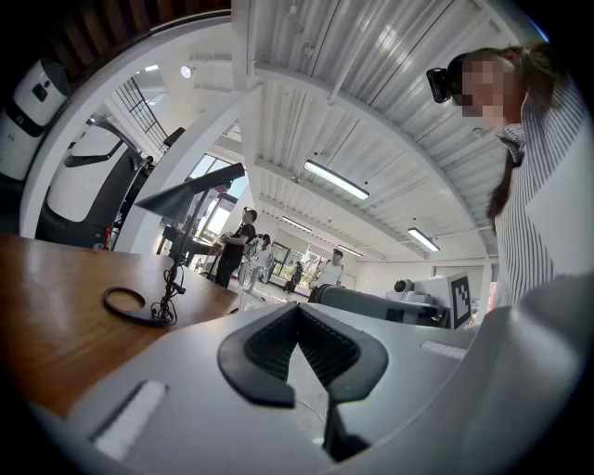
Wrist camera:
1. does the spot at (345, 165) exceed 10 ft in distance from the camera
no
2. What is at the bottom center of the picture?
Black gripper jaws
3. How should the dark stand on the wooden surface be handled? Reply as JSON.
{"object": "dark stand", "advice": "Grip it by its upright post, keep it level and avoid snagging the cables."}
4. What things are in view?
A black gripper, a wooden surface, a dark stand with cables, several people, a black-and-white marker and ceiling lights are in view.
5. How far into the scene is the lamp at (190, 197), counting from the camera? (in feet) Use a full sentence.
From where the picture was taken, the lamp at (190, 197) is about 1.1 ft away.
